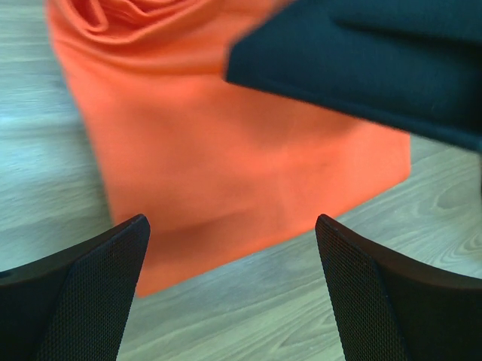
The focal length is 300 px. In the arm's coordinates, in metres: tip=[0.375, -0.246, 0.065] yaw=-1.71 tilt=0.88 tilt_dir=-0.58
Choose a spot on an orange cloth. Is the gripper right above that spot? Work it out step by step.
Orange cloth: pixel (231, 168)
Going straight down, the gripper lands at: (208, 210)
Gap right in the picture: about 0.016 m
Gap up in the picture: about 0.025 m
Picture right, in the arm's axes = (cos(yaw), sin(yaw)) = (cos(-1.71), sin(-1.71)) = (-0.139, -0.990)
Picture up, in the arm's axes = (-sin(yaw), cos(yaw)) = (0.990, -0.139)
Move = gap right * picture right + gap up * picture up = 0.016 * (-0.139, -0.990) + 0.025 * (0.990, -0.139) = (0.023, -0.019) m
New position = tip + move = (0.375, -0.246) + (0.023, -0.019) = (0.398, -0.265) m
Distance to move = sqrt(0.023^2 + (-0.019)^2) = 0.030 m
Lined up (within 0.02 m)? 0.030 >= 0.02, so no
